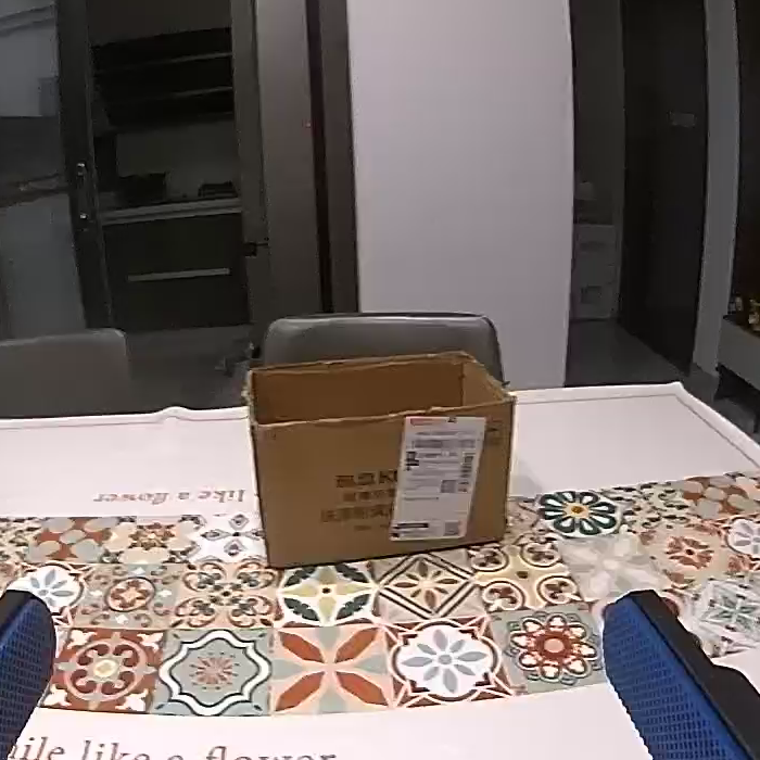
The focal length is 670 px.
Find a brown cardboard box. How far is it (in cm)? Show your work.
Location: (327, 425)
Edge pixels: (255, 468), (511, 446)
Apparent span = sqrt((511 - 255)^2 + (468 - 446)^2) = 257 px
True span: about 22.8 cm
Depth = focal length * true span / apparent span = 670 * 22.8 / 257 = 59.4 cm
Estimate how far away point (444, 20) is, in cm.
146.2
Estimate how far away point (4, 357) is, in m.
0.999
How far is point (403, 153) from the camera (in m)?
1.601
